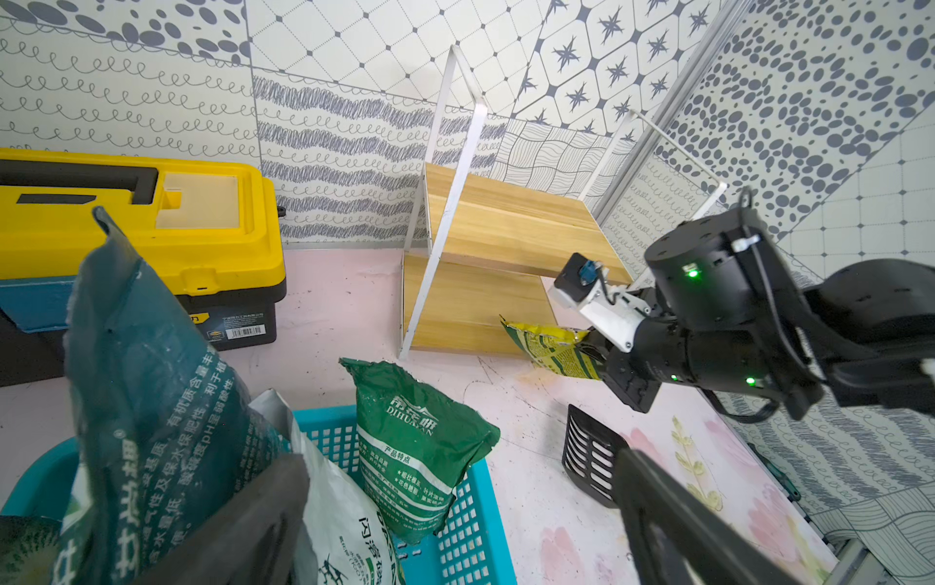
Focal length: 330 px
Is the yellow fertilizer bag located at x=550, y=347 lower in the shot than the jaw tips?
no
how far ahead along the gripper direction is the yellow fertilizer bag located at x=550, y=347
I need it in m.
0.272
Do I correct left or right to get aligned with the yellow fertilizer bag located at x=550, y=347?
right
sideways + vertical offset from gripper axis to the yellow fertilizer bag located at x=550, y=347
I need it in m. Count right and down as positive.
[0.111, 0.163]
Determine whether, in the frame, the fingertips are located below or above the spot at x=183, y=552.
above
